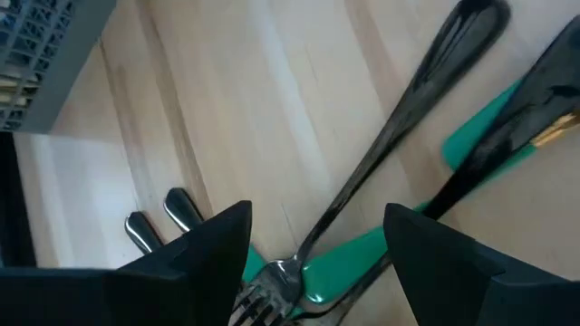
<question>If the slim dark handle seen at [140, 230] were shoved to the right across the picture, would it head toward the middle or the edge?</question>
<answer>the middle</answer>
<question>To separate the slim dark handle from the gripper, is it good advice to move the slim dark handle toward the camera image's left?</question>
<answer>yes</answer>
